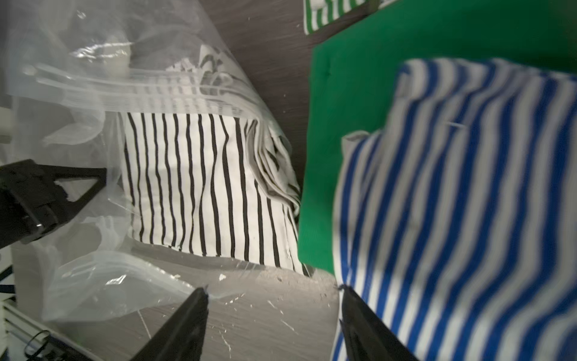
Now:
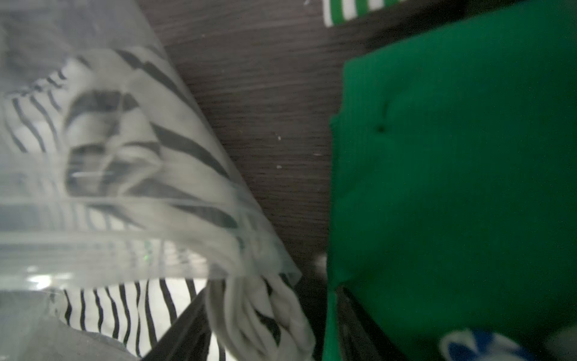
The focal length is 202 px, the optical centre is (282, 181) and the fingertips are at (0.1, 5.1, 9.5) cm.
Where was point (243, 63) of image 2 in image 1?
[266, 58]
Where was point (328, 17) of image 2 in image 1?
[306, 30]
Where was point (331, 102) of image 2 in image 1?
[308, 72]
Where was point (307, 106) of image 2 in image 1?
[298, 76]
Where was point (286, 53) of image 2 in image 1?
[288, 50]
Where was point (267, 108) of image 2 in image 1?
[277, 79]
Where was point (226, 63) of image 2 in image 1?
[257, 58]
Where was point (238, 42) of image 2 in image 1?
[264, 47]
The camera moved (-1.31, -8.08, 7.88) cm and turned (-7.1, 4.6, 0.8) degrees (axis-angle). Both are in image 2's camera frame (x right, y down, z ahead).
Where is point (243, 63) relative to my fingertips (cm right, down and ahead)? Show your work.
In image 1: (266, 58)
Lens distortion: small, but non-square pixels can throw off triangulation
Depth by eye ~ 10.4 cm
Right of the camera ~ -2.0 cm
Down from the camera ~ -5.6 cm
Offset = (right, down, depth) - fingertips = (-2.0, -5.6, 10.4) - (0.1, 5.1, 9.5) = (-2.1, -10.7, 0.9) cm
Between the fingers? no
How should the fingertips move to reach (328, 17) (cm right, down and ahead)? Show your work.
In image 1: (306, 30)
Lens distortion: small
Without the rotation = (306, 30) rotated by (7.1, -4.6, -0.8) degrees = (289, -12)
Shift in x = 289 - 328 = -39 px
Pixels from centre = 289 - 282 = 7 px
Depth = (focal length * move right - pixels from centre * move ahead) / shift = (202 * (-1.31) - 7 * 7.88) / (-39) = (-264.62 - 55.16) / (-39) = -319.78 / (-39) = 8.2 cm
Right of the camera ~ 1.9 cm
Down from the camera ~ -6.2 cm
Offset = (right, down, depth) - fingertips = (1.9, -6.2, 8.2) - (0.1, 5.1, 9.5) = (1.8, -11.3, -1.3) cm
Between the fingers? no
